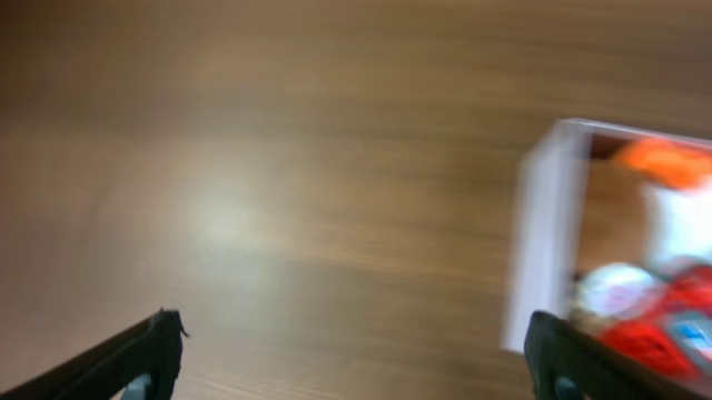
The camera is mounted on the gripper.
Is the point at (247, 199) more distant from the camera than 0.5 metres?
No
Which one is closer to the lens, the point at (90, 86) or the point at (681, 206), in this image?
The point at (681, 206)
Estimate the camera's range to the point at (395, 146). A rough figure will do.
0.40 metres
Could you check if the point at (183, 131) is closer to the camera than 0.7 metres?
Yes
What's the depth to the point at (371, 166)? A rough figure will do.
0.39 metres
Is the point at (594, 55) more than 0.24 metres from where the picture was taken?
Yes
